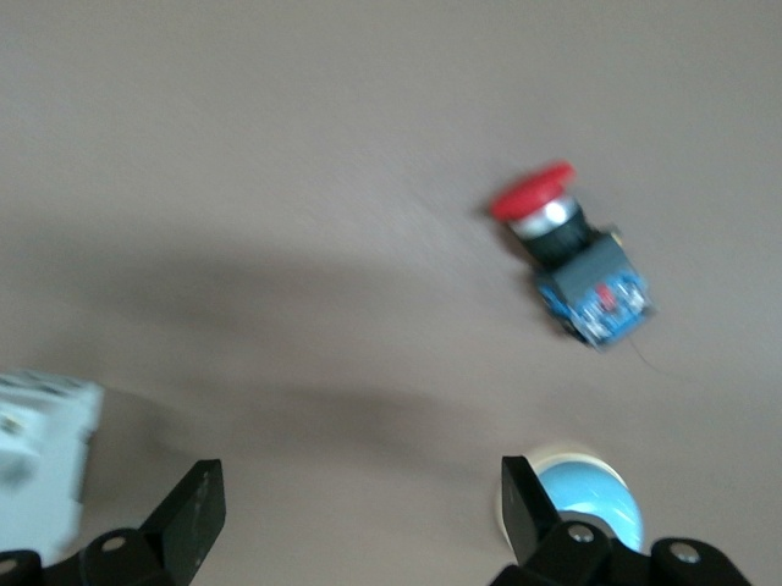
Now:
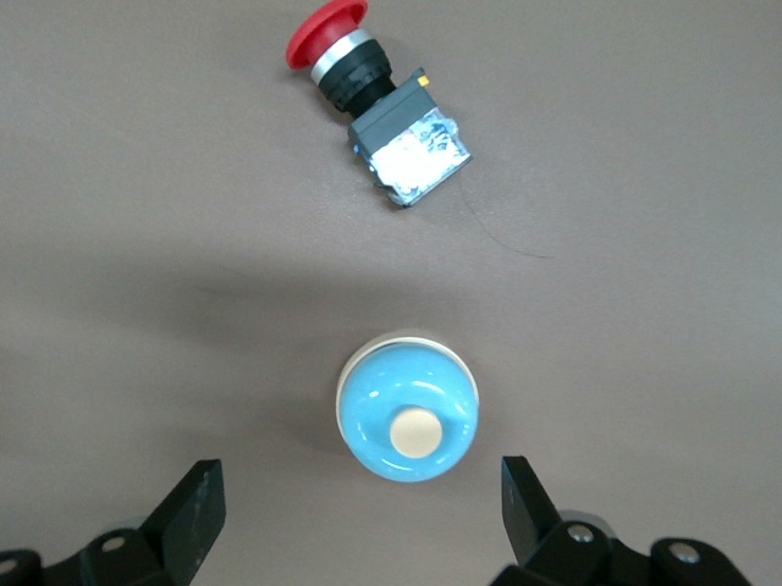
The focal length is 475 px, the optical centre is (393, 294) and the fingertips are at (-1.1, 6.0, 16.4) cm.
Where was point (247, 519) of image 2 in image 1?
out of view
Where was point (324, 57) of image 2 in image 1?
[531, 216]
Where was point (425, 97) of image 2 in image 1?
[622, 256]
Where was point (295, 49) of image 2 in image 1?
[504, 206]
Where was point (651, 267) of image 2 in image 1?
out of view
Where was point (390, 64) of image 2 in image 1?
[590, 225]
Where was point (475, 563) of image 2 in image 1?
out of view
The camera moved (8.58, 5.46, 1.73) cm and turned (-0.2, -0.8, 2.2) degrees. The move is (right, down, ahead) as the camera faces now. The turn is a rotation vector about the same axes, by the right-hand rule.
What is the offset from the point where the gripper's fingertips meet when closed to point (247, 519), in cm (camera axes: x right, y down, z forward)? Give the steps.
In image 1: out of view, so can't triangulate
Depth ~ 22.1 cm
Right of the camera ~ -6.9 cm
Down from the camera ~ 10.6 cm
Offset = (right, down, depth) - fingertips = (-6.9, 10.6, 22.1) - (-1.1, 6.0, 16.4) = (-5.8, 4.6, 5.7) cm
Is that point where the fingertips would close? no
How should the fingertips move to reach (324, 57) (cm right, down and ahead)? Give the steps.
In image 1: (531, 216)
Lens distortion: small
Corrected for the turn = (531, 216) rotated by (0.2, 0.8, -2.2) degrees = (535, 209)
Shift in x = 535 - 324 = 211 px
Pixels from centre = 535 - 393 = 142 px
Depth = (focal length * move right - pixels from centre * move ahead) / shift = (475 * 8.58 - 142 * 1.73) / 211 = (4075.5 - 245.66) / 211 = 3829.84 / 211 = 18.2 cm
Right of the camera = (x - centre x) * depth / focal length = (324 - 393) * 18.2 / 475 = -2.6 cm
Down from the camera = (y - centre y) * depth / focal length = (57 - 294) * 18.2 / 475 = -9.1 cm
Offset = (right, down, depth) - fingertips = (-2.6, -9.1, 18.2) - (-1.1, 6.0, 16.4) = (-1.5, -15.1, 1.8) cm
Is that point where the fingertips would close? no
